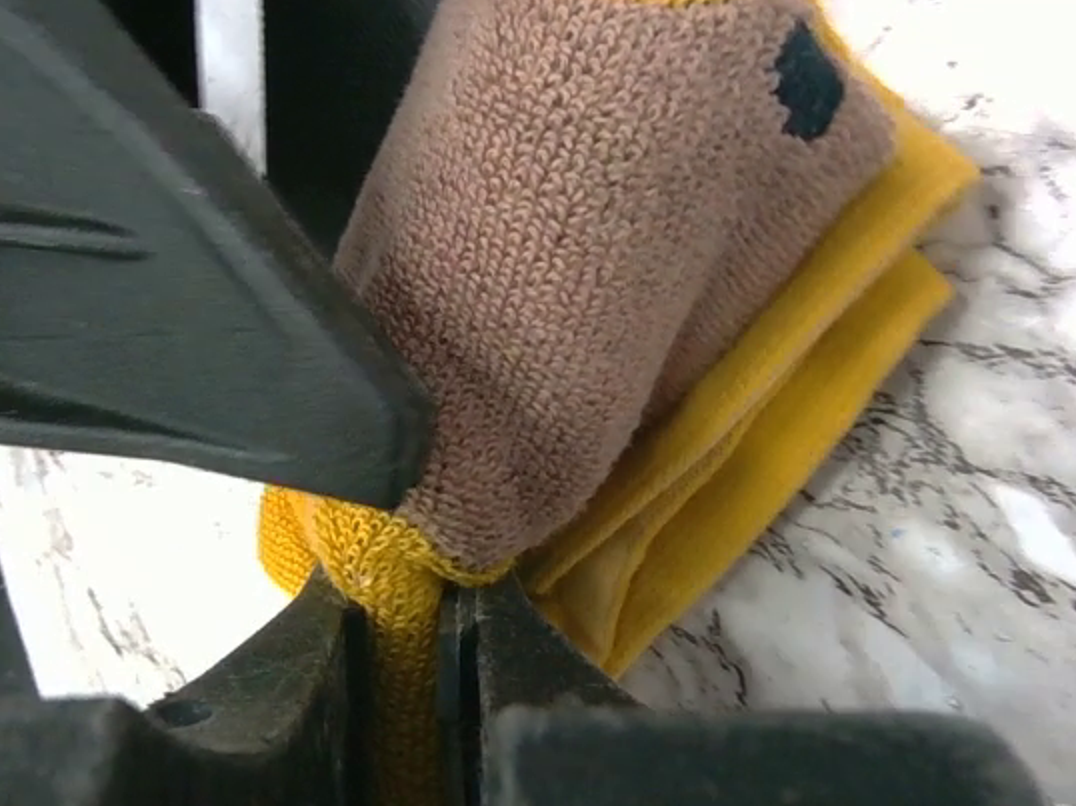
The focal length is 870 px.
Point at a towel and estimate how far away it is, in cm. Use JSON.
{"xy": [659, 187], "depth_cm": 8.8}
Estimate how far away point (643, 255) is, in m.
0.09
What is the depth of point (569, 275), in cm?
9.1
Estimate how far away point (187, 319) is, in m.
0.09
